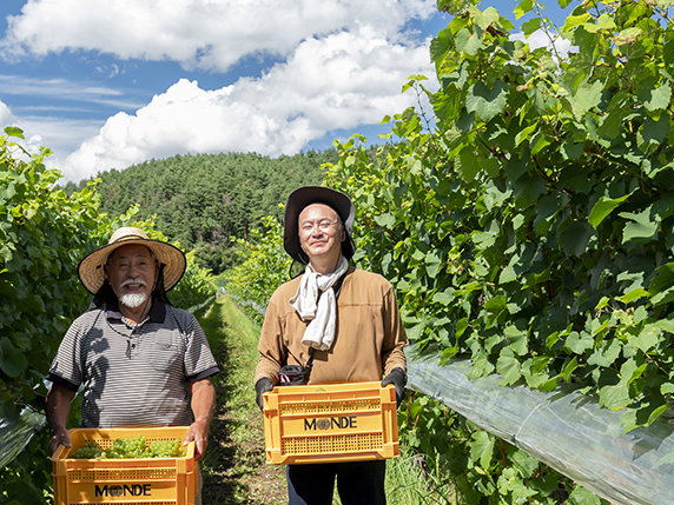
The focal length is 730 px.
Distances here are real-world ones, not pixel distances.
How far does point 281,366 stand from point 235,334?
16.9 metres

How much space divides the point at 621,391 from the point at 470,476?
5.21 ft

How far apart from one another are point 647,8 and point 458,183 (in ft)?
5.89

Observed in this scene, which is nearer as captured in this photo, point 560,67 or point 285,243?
point 560,67

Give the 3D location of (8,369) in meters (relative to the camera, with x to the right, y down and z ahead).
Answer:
(-1.55, 0.55, 3.35)

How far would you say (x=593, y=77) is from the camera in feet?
7.06

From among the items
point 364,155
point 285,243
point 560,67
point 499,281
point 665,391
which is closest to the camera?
point 665,391

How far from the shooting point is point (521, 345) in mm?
3070

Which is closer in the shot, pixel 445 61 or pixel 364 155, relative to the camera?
pixel 445 61

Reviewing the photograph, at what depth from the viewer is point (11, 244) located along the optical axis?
12.3 ft

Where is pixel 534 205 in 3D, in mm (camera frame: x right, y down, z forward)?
(734, -173, 2781)

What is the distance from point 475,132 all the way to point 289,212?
112 cm

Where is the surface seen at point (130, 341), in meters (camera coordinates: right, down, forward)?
(-0.91, 0.39, 3.14)

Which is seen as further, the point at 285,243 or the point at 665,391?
the point at 285,243

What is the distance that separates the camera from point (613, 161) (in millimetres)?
2416

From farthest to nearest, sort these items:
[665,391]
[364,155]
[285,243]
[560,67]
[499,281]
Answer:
[364,155] → [285,243] → [499,281] → [560,67] → [665,391]

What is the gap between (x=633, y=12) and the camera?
84.6 inches

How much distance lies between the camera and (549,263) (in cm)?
292

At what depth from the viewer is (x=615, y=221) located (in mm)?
2504

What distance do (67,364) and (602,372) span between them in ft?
7.14

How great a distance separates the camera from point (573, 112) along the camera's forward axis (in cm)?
213

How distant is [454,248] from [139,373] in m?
1.76

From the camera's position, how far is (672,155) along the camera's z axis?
2.19 metres
